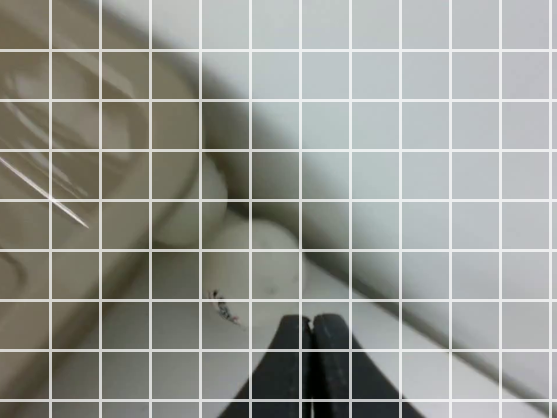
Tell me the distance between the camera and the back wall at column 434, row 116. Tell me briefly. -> Approximately 12.9 cm.
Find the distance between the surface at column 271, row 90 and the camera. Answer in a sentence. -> I'd say 16.5 cm.
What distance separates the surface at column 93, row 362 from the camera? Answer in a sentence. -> Its depth is about 20.8 cm.
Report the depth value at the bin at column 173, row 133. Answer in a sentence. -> It's 14.5 cm away.
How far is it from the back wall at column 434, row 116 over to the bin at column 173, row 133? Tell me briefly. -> Estimated: 6.9 cm.
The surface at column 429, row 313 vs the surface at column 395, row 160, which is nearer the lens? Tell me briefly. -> The surface at column 395, row 160, it seems.
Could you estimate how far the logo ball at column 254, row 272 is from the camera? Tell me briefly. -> Around 21.9 cm.
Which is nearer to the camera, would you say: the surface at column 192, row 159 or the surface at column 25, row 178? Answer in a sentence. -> The nearer one is the surface at column 192, row 159.
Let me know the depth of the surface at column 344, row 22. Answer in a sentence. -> The surface at column 344, row 22 sits about 12.2 cm away.
